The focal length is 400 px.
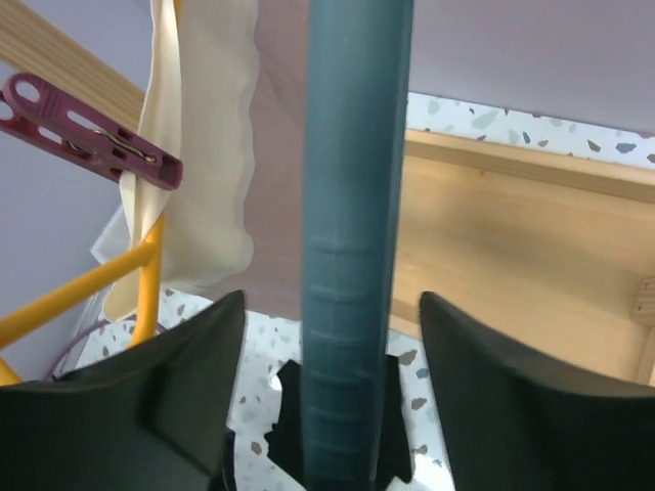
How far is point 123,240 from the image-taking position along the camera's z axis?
0.66m

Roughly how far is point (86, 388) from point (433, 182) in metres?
0.50

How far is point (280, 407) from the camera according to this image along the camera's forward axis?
0.54 m

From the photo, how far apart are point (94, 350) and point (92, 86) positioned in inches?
19.53

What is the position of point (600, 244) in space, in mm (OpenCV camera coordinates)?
(286, -7, 430)

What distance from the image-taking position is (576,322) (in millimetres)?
423

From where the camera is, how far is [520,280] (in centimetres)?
45.3

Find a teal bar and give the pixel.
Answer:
(357, 257)

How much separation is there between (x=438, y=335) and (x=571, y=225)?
40.2cm

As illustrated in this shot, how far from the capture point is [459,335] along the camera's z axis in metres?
0.10

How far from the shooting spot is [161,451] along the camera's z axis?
0.08 metres

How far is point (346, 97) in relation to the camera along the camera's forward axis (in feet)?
0.29

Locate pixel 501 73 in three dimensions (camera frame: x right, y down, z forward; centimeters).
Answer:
(18.9, -20.3, 45.3)

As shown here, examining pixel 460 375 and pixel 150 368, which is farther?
pixel 460 375

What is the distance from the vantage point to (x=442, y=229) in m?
0.50

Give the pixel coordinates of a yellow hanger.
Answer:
[91, 289]

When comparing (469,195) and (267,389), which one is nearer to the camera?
(469,195)

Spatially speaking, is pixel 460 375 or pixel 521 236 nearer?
pixel 460 375

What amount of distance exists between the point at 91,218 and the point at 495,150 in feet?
2.25
